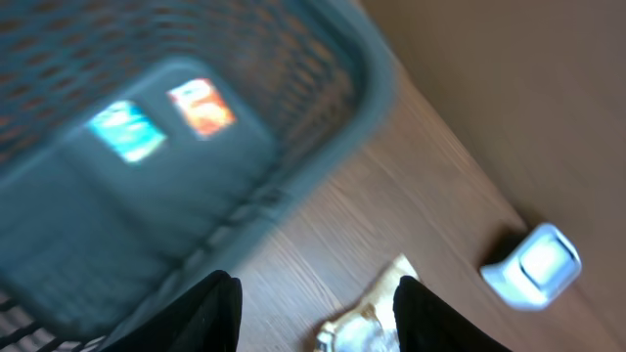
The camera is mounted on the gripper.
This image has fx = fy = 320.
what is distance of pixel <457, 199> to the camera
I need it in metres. 0.587 metres
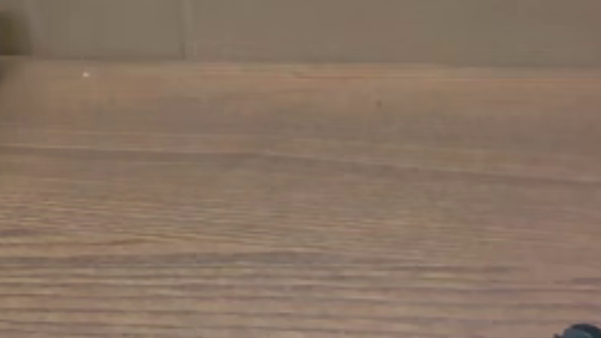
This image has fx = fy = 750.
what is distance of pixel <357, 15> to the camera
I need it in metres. 0.611 metres
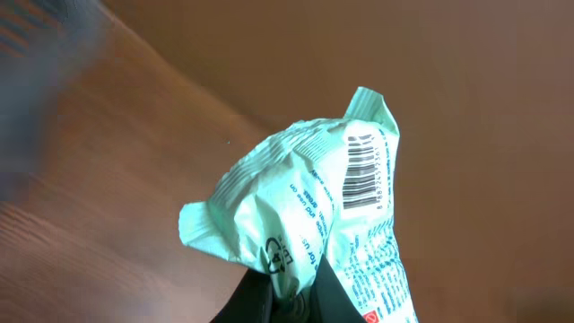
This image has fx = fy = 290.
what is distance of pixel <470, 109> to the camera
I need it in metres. 0.529 metres
